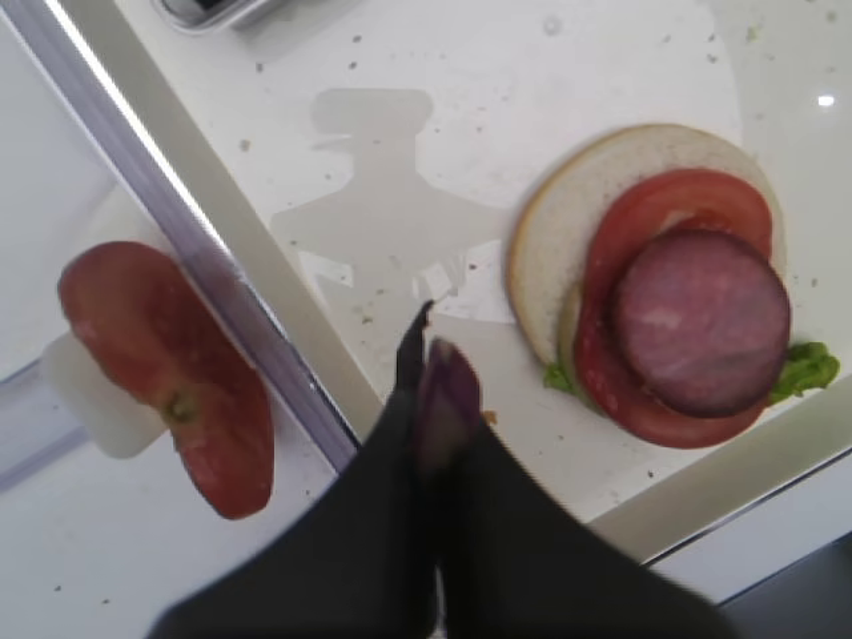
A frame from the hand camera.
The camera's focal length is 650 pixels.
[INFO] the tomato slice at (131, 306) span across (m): 0.032
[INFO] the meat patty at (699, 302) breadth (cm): 5.3
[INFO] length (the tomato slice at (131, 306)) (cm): 9.0
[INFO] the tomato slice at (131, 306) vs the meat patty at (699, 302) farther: meat patty
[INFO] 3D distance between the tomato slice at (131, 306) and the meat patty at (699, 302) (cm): 16.7
